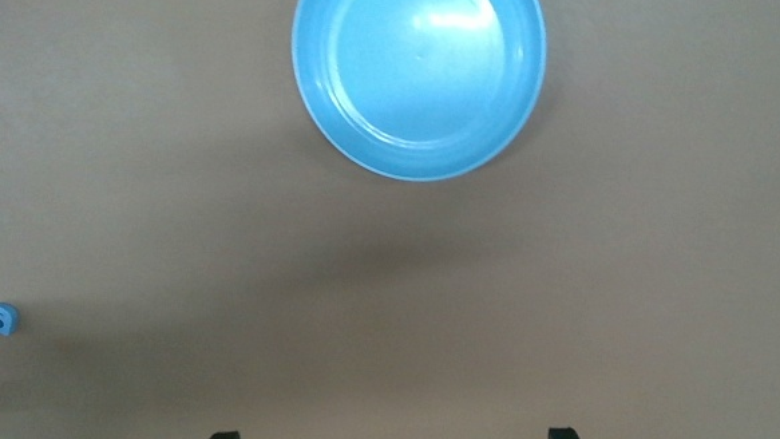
Robot, how far are your fingertips from the blue plate seen at (x=420, y=35)? Reply in plain English.
33.9 centimeters from the fingertips.
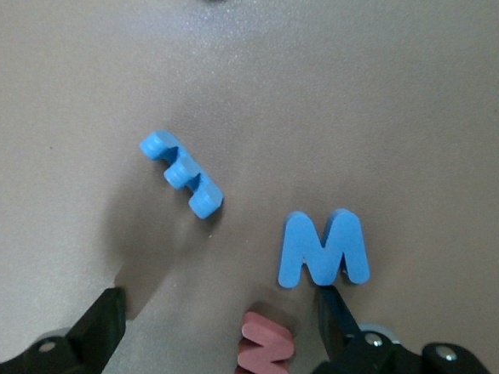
Robot, how far are your fingertips from the blue letter seen at (x=342, y=237)? Reply in plain English.
6.7 centimeters from the fingertips.
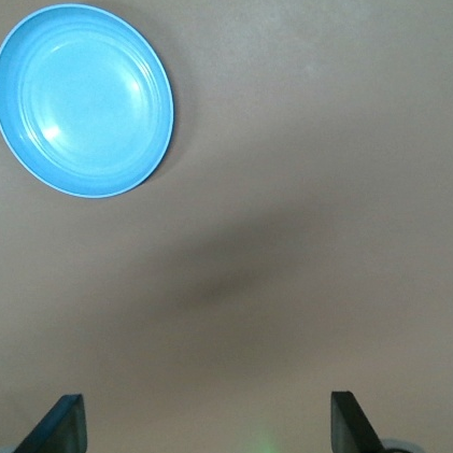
Robot, how far are your fingertips from the blue plate seen at (x=82, y=95)? Reply in plain English.
40.3 centimeters from the fingertips.
